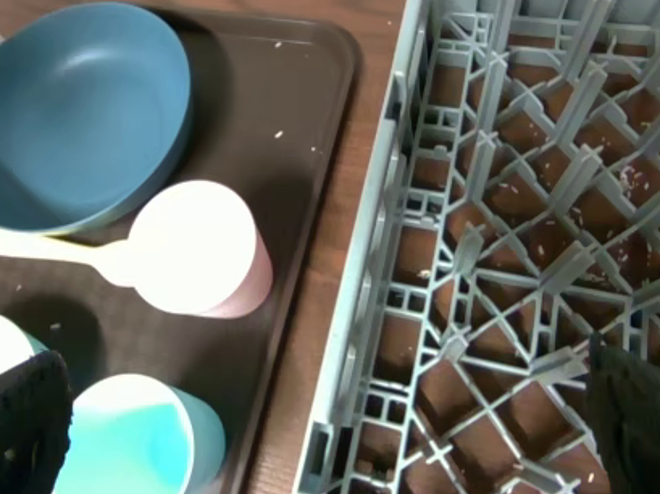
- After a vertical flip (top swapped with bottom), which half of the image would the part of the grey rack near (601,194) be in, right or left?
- Right.
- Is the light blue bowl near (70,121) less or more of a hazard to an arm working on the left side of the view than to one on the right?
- More.
